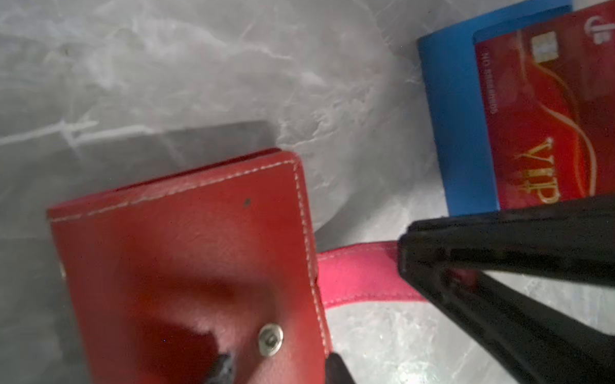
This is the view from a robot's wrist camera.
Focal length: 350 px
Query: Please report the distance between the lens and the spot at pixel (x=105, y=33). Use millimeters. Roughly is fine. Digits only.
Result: 96
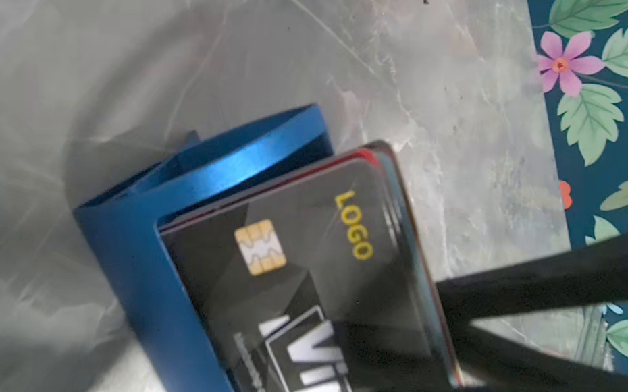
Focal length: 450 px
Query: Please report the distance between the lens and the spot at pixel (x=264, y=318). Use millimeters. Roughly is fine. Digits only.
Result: 96
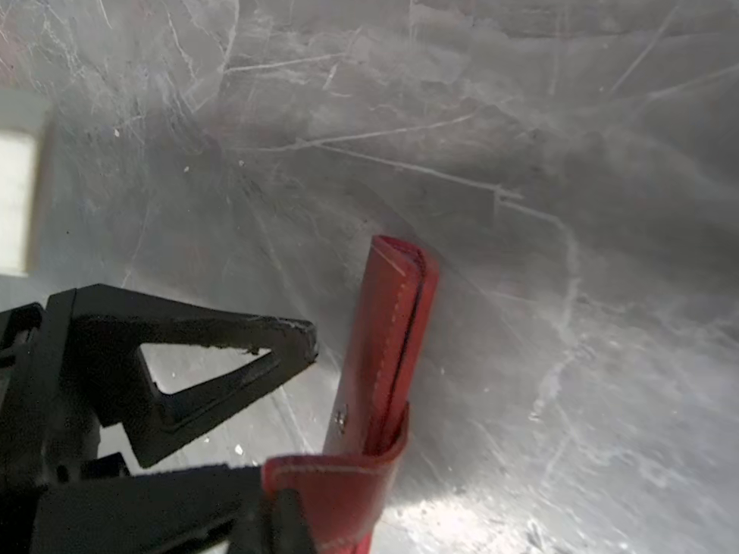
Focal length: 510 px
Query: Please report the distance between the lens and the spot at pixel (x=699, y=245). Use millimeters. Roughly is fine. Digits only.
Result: 172
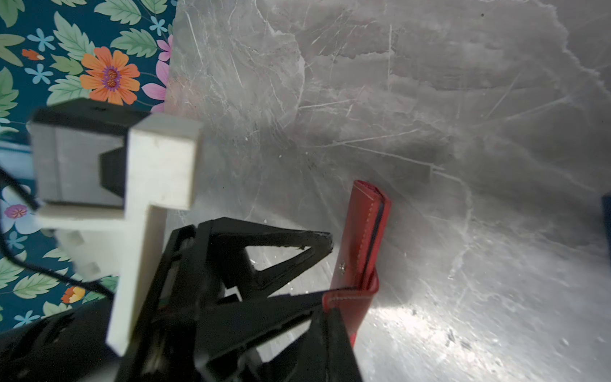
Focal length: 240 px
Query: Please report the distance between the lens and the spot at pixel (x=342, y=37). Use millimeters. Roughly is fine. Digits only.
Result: 223
